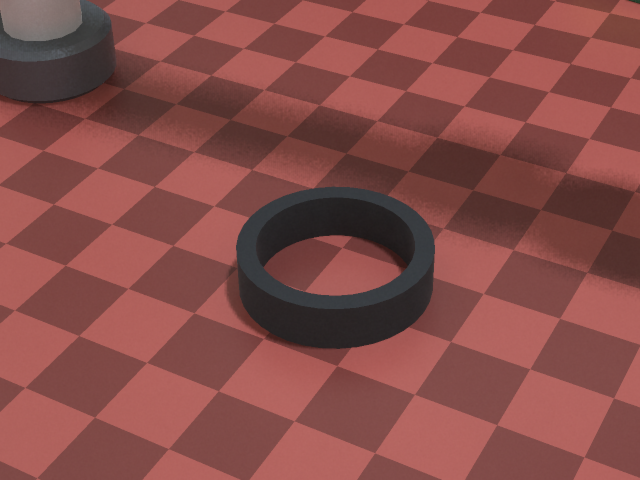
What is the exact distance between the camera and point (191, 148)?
0.686 meters

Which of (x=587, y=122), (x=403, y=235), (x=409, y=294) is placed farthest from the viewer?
(x=587, y=122)

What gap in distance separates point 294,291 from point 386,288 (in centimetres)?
4.2

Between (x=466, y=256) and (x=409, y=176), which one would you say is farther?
(x=409, y=176)

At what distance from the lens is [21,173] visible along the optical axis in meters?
0.669

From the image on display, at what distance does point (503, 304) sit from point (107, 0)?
1.320ft

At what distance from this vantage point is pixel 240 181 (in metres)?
0.659

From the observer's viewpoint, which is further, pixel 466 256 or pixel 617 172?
pixel 617 172

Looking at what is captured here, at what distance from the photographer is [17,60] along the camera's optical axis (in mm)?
706

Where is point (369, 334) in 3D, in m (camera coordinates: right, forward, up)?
(0.023, 0.550, -0.043)

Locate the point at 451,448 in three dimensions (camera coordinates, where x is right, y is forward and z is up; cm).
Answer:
(5.5, 50.2, -8.7)

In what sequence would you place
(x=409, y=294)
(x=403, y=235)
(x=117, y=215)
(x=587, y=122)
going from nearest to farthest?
(x=409, y=294) < (x=403, y=235) < (x=117, y=215) < (x=587, y=122)

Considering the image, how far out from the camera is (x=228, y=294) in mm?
583

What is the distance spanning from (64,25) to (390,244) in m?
0.254

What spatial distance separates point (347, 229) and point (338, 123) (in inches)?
4.26

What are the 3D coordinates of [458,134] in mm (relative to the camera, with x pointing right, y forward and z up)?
(80, 693, 61)

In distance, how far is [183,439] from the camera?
509mm

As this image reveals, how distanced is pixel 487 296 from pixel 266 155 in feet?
0.547

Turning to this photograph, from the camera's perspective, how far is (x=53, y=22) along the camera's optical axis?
712 mm

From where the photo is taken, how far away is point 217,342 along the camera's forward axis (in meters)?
0.556

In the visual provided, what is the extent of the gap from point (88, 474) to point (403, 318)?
0.159 metres

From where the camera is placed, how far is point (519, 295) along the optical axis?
579mm
